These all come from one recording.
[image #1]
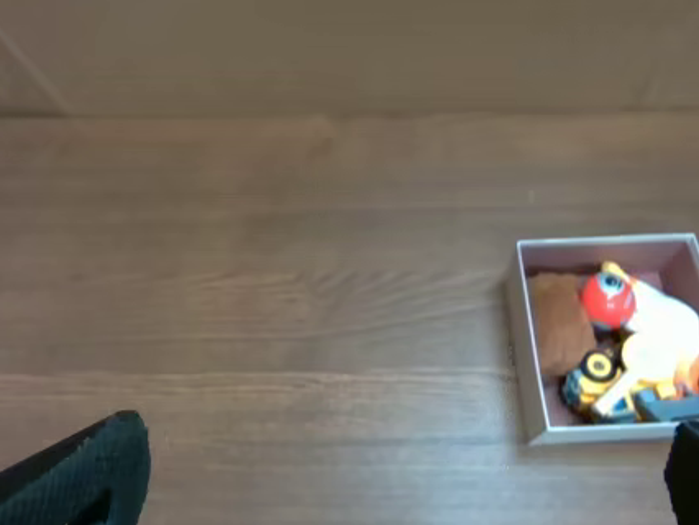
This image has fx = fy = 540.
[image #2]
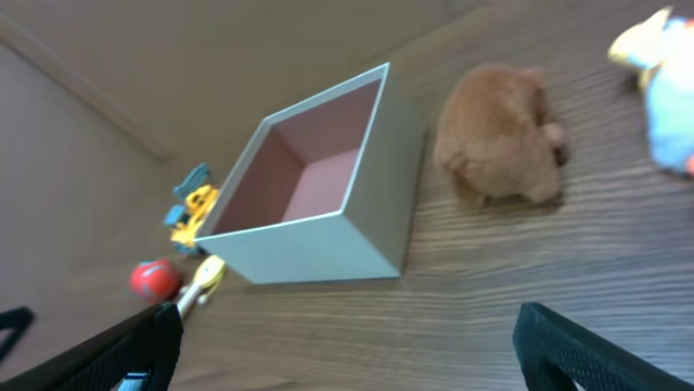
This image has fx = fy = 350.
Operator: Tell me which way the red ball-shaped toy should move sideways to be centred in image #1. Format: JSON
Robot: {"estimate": "left"}
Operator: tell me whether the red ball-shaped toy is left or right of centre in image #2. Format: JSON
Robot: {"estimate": "left"}
